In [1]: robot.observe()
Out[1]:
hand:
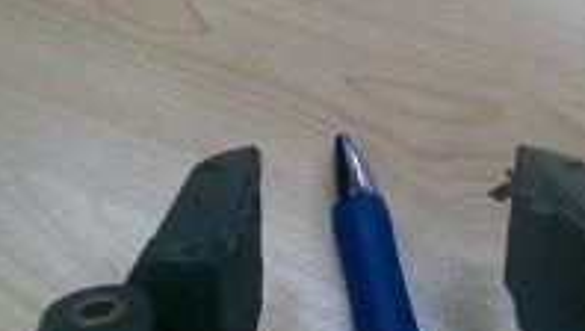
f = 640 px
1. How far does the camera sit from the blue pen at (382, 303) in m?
roughly 0.116 m
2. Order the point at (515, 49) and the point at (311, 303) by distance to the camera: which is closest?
the point at (311, 303)
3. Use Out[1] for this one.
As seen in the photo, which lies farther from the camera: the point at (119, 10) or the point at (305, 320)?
the point at (119, 10)
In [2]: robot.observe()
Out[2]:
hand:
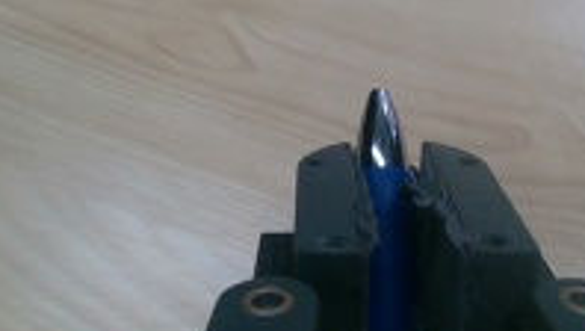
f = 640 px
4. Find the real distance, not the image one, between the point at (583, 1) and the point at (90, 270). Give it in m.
roughly 0.145 m
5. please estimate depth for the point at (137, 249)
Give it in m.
roughly 0.149 m
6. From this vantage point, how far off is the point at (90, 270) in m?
roughly 0.148 m
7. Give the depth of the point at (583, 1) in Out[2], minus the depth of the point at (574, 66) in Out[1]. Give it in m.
0.022 m
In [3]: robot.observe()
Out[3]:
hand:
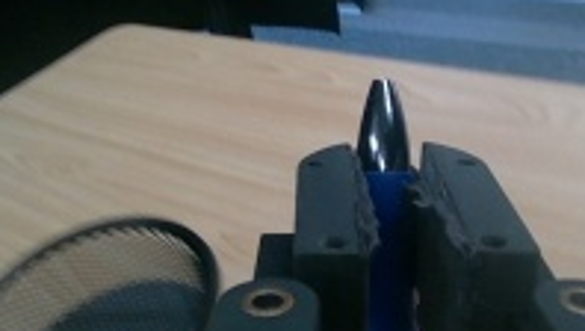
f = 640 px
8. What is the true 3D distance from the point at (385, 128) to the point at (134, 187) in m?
roughly 0.346 m
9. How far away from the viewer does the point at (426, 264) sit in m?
roughly 0.088 m
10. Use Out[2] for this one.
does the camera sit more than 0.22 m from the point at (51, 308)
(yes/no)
no
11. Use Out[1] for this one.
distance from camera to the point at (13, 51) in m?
roughly 0.164 m
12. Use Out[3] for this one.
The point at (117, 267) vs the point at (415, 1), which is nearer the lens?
the point at (117, 267)
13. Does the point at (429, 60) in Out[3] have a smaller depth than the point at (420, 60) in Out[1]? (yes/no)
no
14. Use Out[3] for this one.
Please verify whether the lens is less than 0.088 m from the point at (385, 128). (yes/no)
no
